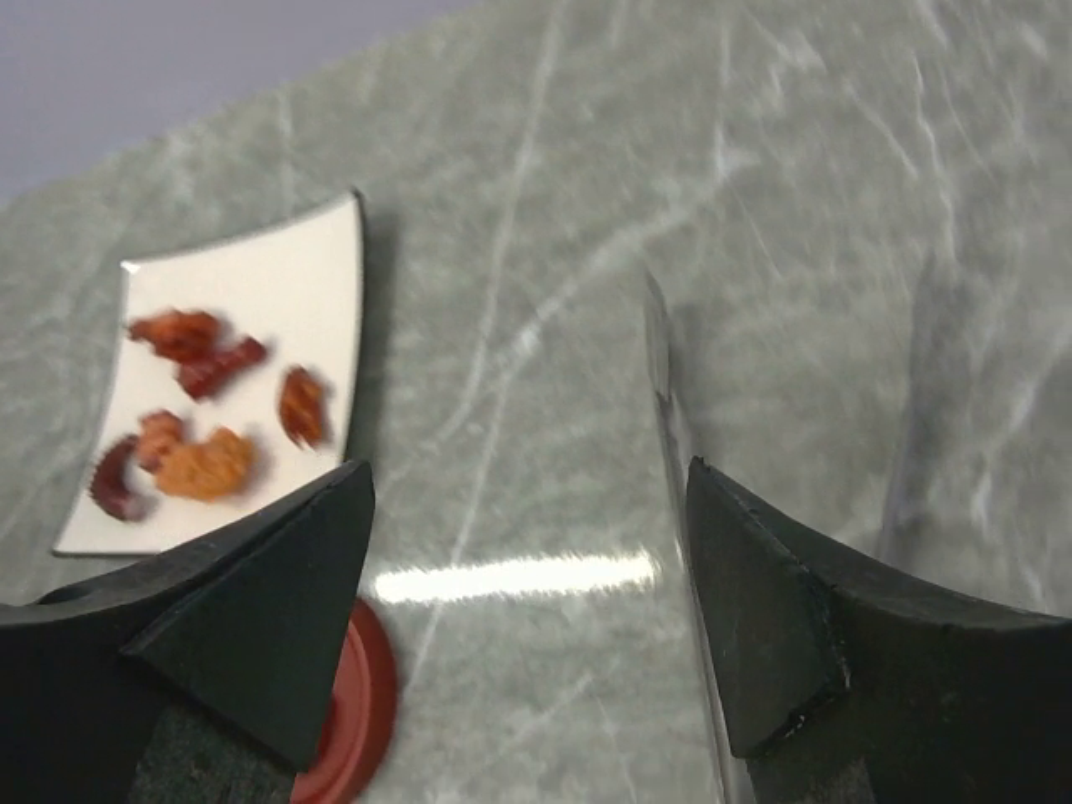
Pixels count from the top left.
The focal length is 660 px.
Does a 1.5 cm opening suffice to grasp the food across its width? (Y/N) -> N
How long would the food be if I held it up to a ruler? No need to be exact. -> 6 cm
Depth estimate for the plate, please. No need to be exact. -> 41 cm
